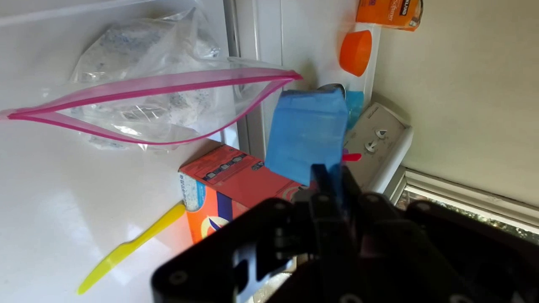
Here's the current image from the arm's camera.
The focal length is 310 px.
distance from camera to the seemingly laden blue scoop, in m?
0.182 m
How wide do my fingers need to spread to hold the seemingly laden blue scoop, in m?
0.045 m
